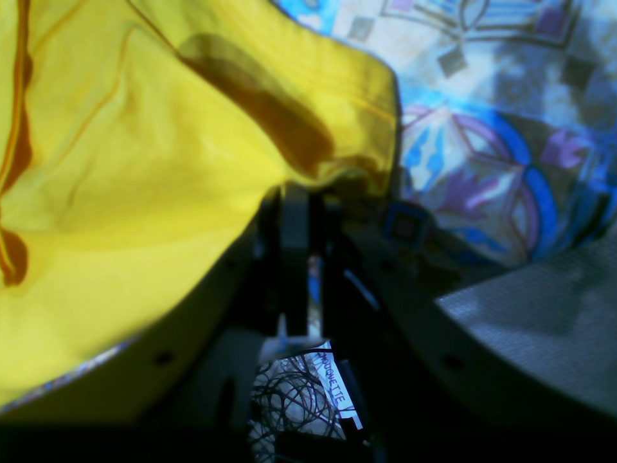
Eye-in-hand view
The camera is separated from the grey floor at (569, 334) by 5 inches.
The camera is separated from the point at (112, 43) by 5 inches.
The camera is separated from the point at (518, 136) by 4 inches.
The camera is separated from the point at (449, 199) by 5 inches.
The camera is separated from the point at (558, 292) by 4 inches.
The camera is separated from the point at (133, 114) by 5 inches.
